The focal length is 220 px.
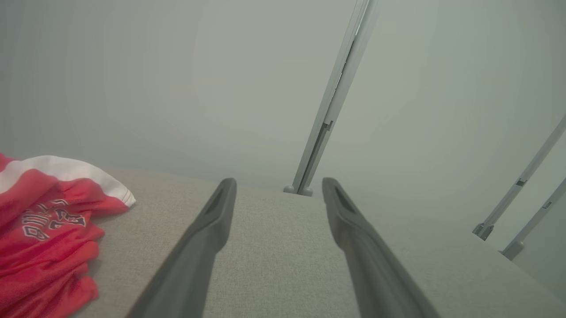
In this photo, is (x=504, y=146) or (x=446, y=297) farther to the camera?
(x=504, y=146)

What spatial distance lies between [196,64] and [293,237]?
1.697 feet

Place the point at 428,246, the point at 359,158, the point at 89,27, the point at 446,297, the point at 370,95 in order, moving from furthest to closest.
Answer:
the point at 359,158
the point at 370,95
the point at 89,27
the point at 428,246
the point at 446,297

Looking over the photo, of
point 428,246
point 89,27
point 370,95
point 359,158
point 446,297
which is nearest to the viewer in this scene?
point 446,297

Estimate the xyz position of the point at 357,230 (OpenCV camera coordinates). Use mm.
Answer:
(25, 21, 73)

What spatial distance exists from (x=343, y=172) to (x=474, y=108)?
0.517m

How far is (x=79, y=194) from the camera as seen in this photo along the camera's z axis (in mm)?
227

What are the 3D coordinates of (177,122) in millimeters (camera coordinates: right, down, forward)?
(-311, -132, 632)

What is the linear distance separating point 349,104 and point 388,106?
0.134 m

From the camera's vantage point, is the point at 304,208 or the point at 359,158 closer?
the point at 304,208

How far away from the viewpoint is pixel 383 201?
34.95 inches

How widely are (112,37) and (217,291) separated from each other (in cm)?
64.7

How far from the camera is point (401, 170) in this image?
83.2cm

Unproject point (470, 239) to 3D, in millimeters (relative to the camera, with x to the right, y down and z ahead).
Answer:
(476, 185, 536)

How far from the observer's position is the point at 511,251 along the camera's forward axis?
0.955 meters

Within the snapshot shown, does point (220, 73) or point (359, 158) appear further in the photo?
point (359, 158)

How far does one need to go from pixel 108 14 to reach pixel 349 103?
0.684 m

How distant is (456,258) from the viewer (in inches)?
16.61

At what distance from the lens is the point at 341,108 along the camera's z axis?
699 mm

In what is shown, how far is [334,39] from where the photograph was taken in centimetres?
60.2

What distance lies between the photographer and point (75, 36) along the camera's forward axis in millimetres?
502

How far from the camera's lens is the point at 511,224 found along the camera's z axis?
0.978 meters

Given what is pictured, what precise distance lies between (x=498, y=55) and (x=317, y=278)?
930mm
